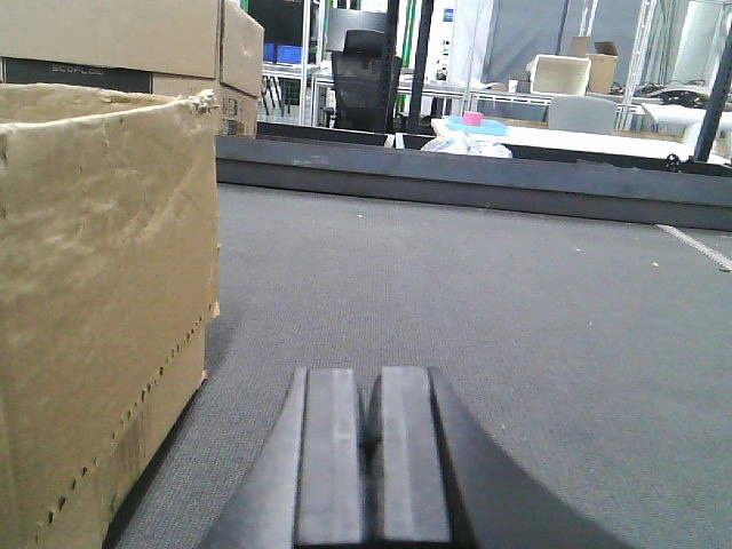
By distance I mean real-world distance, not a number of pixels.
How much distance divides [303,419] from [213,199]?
12.37 inches

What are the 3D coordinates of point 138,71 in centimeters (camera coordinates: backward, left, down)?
(-93.1, 36.9, -30.2)

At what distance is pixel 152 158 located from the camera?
0.913 ft

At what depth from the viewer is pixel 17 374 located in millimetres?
182

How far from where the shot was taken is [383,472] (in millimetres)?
84

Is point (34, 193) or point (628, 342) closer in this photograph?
point (34, 193)

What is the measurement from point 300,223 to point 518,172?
1.361 feet

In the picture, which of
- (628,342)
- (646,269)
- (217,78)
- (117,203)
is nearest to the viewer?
(117,203)

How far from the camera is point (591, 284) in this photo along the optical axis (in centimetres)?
65.9

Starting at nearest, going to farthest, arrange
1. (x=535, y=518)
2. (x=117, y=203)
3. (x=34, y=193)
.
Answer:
(x=535, y=518), (x=34, y=193), (x=117, y=203)

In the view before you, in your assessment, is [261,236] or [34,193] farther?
[261,236]

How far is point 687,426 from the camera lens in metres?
0.406

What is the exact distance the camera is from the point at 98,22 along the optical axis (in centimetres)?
87.7

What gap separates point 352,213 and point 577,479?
57.5 cm

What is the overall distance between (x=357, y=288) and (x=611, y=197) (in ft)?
1.962

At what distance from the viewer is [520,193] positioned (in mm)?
984

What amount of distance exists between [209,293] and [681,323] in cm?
45.7

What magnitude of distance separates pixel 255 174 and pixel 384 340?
0.585m

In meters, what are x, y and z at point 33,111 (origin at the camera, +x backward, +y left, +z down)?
(-0.349, 0.203, -0.089)

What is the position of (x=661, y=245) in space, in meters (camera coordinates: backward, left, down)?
(-0.818, -0.425, -0.015)

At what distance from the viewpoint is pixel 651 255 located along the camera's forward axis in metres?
0.774

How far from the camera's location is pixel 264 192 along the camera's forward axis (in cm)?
96.3

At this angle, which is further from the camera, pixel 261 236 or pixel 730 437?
pixel 261 236
